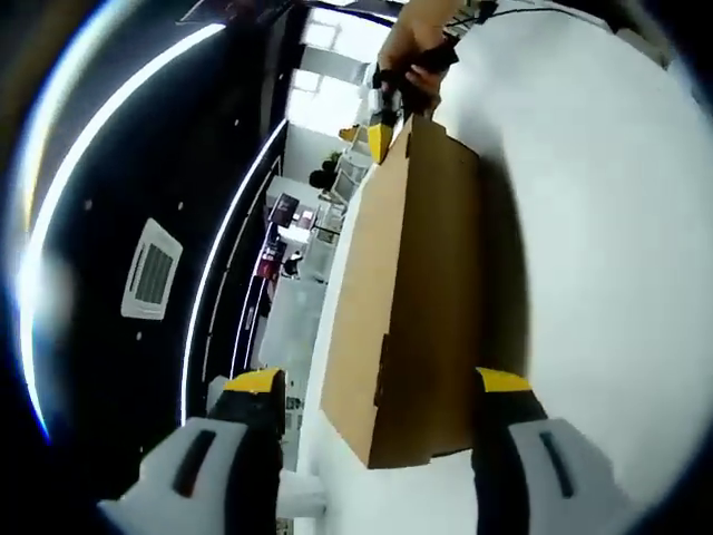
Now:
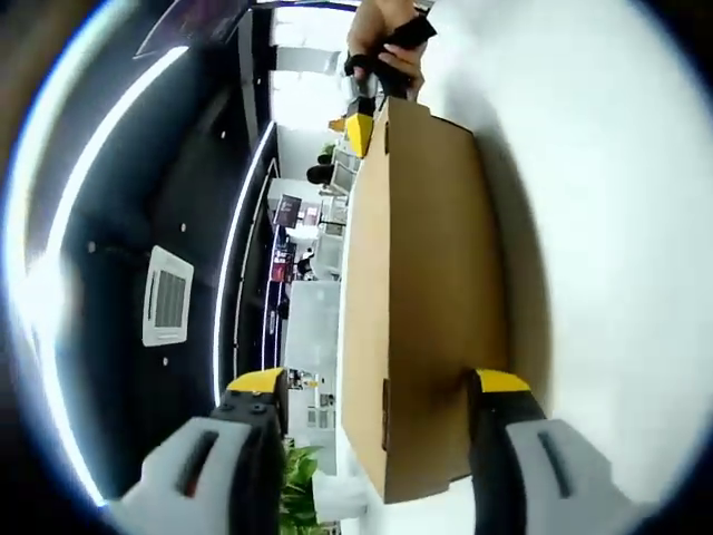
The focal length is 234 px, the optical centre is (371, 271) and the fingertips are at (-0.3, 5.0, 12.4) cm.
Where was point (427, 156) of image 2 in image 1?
[440, 171]
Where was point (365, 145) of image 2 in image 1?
[384, 152]
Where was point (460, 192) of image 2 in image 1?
[461, 207]
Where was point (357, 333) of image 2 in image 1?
[348, 331]
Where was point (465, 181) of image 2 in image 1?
[467, 196]
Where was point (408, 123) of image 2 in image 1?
[427, 137]
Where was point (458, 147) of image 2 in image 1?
[465, 167]
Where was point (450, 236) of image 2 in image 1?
[449, 247]
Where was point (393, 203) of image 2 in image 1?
[407, 208]
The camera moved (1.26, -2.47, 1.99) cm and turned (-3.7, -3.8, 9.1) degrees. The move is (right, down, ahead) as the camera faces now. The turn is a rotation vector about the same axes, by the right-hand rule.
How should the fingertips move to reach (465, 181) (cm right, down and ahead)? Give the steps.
Match in image 1: (467, 196)
Lens distortion: significant, but it mostly cancels in the depth
Corrected for the turn = (467, 196) rotated by (3.7, 3.8, -9.1) degrees = (473, 160)
Disparity in y = 160 − 181 = -21 px
Pixels from centre = 160 − 271 = -111 px
Depth = (focal length × move down − pixels from centre × move ahead) / disparity = (234 × (-2.47) − (-111) × 1.99) / (-21) = (-577.98 − (-220.89)) / (-21) = -357.09 / (-21) = 17.0 cm
Right of the camera ≈ 7.6 cm
Down from the camera ≈ -7.4 cm
From the fingertips = (right, down, depth) − fingertips = (7.6, -7.4, 17.0) − (-0.3, 5.0, 12.4) = (7.9, -12.4, 4.6) cm
Is that point where the fingertips would close? no
